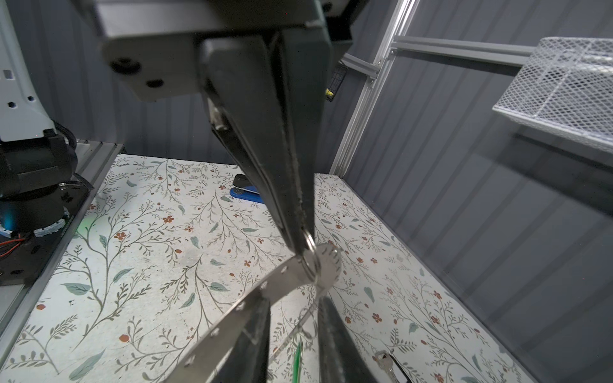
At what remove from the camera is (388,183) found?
2.327ft

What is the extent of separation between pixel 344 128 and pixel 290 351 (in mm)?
711

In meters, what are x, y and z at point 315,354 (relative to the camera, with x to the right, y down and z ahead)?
(0.028, 0.221, 0.302)

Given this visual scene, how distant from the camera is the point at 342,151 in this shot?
864 mm

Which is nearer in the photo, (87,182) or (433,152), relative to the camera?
(87,182)

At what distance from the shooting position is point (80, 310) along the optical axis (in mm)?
264

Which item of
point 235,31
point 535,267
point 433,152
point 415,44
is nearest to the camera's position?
point 235,31

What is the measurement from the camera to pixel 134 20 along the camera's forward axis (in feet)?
0.190

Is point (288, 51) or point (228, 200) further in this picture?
point (228, 200)

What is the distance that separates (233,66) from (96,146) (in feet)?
2.277

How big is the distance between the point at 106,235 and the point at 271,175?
0.416m

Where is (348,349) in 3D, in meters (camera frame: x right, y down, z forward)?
(0.016, 0.046, 0.065)

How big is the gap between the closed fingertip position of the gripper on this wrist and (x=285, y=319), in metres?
0.275

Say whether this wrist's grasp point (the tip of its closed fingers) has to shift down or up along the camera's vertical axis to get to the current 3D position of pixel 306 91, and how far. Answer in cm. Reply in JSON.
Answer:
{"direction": "up", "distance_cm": 8.3}

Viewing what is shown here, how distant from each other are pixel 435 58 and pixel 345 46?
0.660 meters

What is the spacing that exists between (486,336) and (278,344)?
425 millimetres

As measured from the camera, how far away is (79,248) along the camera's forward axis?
32.4 centimetres

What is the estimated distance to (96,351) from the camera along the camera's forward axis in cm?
23.8

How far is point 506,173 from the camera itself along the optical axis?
451mm

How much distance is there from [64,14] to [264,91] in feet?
2.196

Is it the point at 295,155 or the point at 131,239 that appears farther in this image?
the point at 131,239

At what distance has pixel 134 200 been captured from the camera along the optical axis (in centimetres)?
43.7

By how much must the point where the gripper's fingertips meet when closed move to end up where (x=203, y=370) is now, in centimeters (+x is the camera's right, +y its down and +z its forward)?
(-3.5, 1.8, -0.9)

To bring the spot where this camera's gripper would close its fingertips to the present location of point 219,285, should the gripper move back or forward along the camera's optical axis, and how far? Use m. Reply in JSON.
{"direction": "forward", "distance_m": 0.249}

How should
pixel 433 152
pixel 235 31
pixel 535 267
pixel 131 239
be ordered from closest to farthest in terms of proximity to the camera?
pixel 235 31 → pixel 131 239 → pixel 535 267 → pixel 433 152

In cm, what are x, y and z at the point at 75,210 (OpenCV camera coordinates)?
(-38.1, 3.9, 37.3)

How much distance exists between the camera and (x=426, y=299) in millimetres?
453
